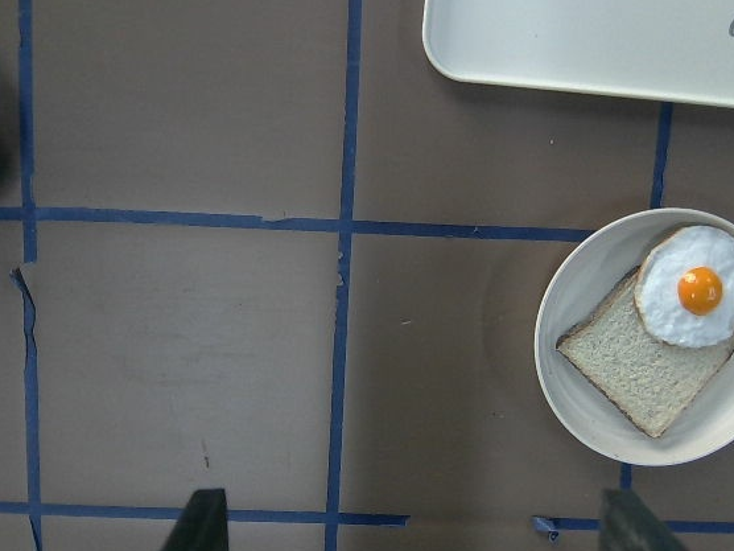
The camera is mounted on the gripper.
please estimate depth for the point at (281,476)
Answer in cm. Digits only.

49.9

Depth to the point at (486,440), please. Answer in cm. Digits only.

50.2

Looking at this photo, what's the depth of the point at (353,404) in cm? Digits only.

49.5

